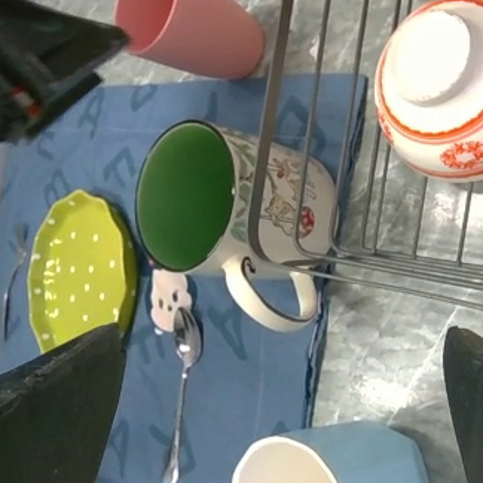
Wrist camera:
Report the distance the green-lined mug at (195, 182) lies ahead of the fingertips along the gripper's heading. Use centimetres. That'd be 24.6 centimetres.
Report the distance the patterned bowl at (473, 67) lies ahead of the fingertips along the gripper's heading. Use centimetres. That'd be 18.8 centimetres.
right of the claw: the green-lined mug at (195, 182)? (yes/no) No.
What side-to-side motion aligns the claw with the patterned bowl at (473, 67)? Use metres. From here, 0.091 metres to the right.
